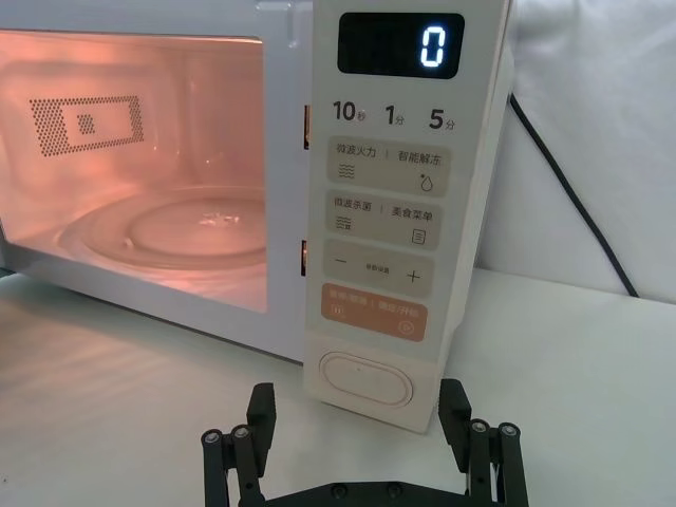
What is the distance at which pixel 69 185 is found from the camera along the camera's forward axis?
40.5cm

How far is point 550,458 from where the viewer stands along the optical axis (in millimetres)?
253

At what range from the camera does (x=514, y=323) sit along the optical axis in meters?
0.388

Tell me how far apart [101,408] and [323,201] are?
203mm

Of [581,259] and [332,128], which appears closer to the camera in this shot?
[332,128]

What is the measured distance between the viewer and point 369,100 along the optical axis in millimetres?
185

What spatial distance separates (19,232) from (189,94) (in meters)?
0.245

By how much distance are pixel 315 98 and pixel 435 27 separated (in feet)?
0.197

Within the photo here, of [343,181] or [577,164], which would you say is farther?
[577,164]

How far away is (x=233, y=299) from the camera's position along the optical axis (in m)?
0.302

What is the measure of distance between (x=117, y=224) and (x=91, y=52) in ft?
0.544

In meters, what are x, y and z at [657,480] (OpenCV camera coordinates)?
(0.188, 0.132, 0.243)

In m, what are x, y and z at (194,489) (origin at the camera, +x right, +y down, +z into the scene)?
(-0.077, 0.126, 0.223)

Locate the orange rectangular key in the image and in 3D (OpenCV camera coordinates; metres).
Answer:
(372, 315), at (0.019, 0.032, 0.226)

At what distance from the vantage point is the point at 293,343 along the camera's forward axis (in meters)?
0.259

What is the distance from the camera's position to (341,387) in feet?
0.834

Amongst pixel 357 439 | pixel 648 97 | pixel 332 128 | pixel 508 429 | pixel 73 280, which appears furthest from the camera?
pixel 648 97

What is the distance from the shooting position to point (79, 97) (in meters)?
0.394
